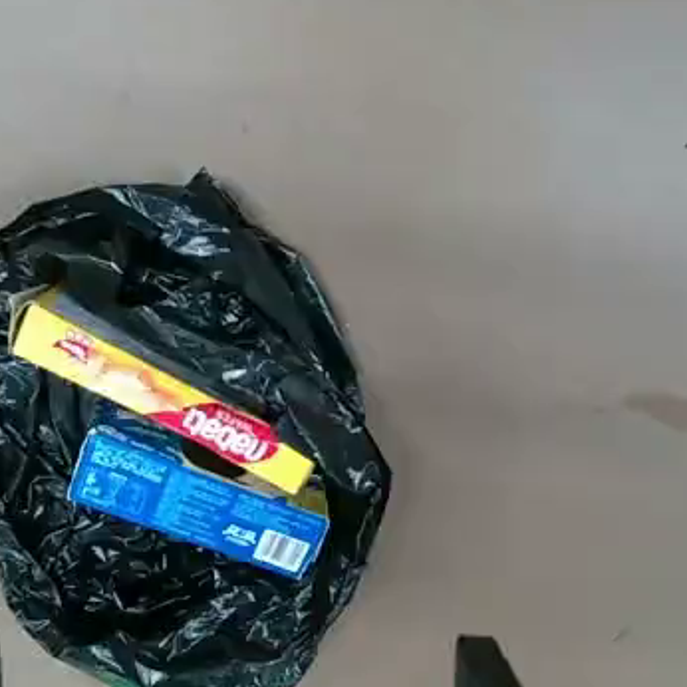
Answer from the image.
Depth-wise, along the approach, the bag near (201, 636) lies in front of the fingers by 39 centimetres.
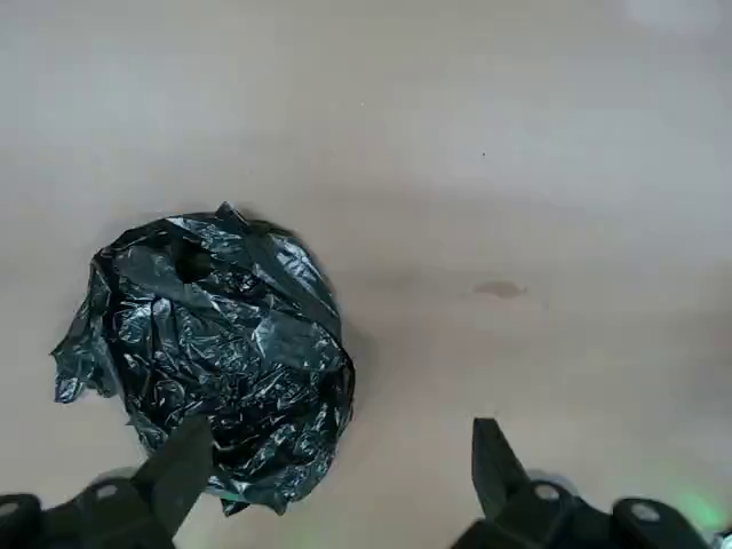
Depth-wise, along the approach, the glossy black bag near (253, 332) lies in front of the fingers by 30 centimetres.
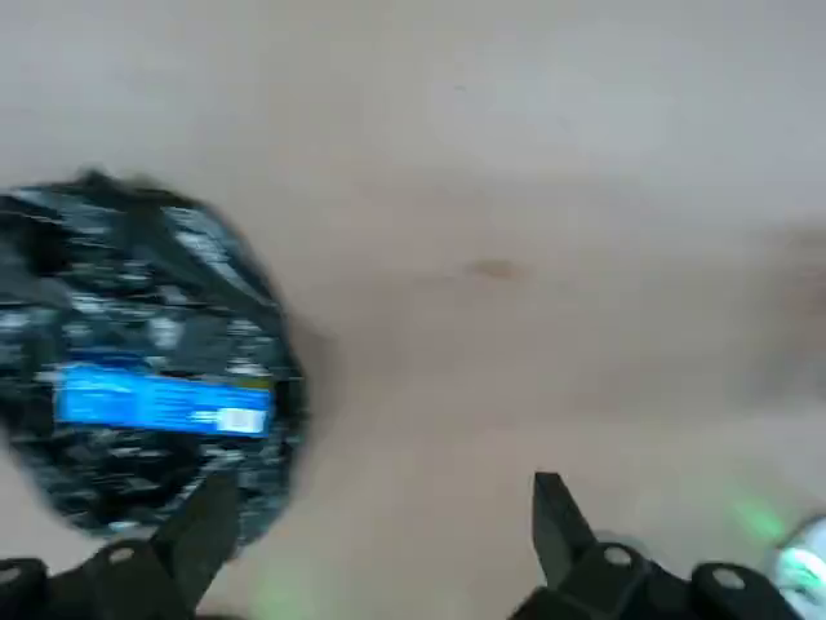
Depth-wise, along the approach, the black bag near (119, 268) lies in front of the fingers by 25 centimetres.
